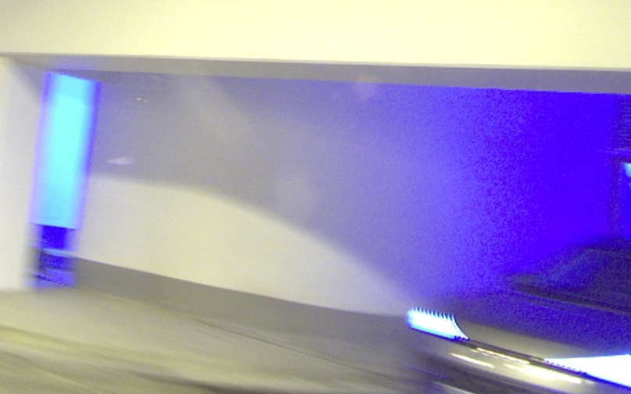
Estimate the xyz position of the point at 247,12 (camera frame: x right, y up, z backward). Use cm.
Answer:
(-51, 137, -601)

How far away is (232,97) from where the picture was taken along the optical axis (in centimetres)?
816

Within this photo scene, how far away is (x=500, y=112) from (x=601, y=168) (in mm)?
3418

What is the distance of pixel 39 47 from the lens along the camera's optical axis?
7469 millimetres

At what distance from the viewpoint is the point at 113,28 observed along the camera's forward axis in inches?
271

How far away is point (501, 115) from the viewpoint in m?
8.18

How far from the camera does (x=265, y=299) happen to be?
26.1 feet

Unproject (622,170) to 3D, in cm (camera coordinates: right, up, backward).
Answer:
(467, 40, -1134)

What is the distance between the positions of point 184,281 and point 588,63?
517 cm

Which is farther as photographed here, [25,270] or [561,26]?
[25,270]

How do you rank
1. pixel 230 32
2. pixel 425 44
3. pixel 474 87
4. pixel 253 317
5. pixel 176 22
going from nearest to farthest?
pixel 425 44 < pixel 474 87 < pixel 230 32 < pixel 176 22 < pixel 253 317

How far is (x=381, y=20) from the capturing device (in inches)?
209

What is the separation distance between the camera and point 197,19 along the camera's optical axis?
6.29 meters

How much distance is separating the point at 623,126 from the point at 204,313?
687cm

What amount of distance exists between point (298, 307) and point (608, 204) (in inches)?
229

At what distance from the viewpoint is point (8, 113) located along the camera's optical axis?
316 inches

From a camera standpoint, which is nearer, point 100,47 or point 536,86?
point 536,86

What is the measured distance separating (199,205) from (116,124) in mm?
1603

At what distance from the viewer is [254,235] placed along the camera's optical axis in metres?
8.02

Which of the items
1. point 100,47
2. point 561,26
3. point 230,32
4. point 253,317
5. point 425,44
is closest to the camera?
point 561,26

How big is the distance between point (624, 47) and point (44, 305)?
6130 mm

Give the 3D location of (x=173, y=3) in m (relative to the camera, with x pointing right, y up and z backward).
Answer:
(-1.15, 1.53, -6.50)

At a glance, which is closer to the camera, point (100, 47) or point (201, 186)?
point (100, 47)
